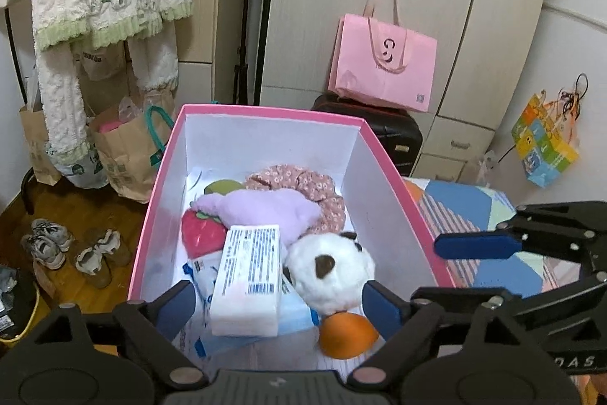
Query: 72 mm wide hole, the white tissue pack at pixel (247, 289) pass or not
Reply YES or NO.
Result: YES
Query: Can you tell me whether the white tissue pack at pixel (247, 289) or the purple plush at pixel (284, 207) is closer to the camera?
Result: The white tissue pack
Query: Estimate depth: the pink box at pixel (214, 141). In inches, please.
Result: 13.3 in
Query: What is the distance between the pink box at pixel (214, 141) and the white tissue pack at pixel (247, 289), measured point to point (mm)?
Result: 202 mm
